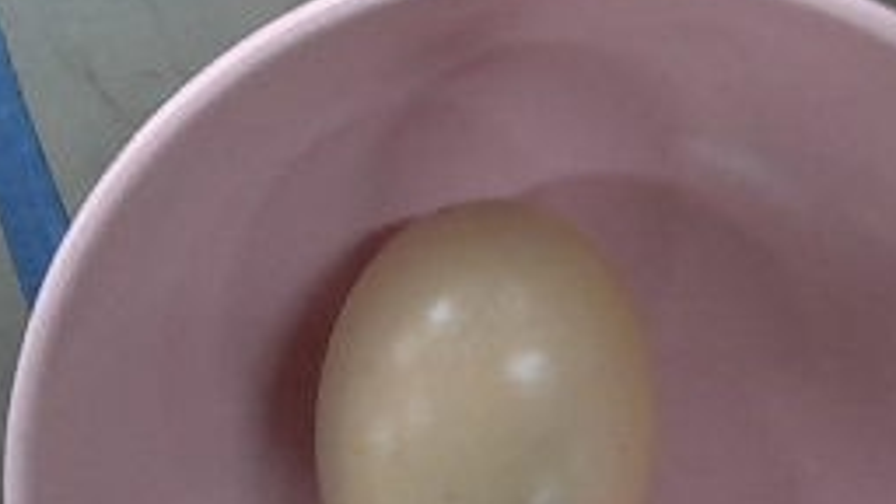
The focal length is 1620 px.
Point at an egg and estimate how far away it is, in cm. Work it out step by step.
Pixel: (488, 379)
Edges: (316, 427), (652, 427)
Size in the image = 652 - 316 = 336 px
Real size ≈ 4.2 cm
Depth = focal length × real size / size in the image = 1620 × 4.2 / 336 = 20.2 cm
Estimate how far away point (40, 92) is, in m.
0.235
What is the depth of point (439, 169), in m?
0.214
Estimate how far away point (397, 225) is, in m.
0.219
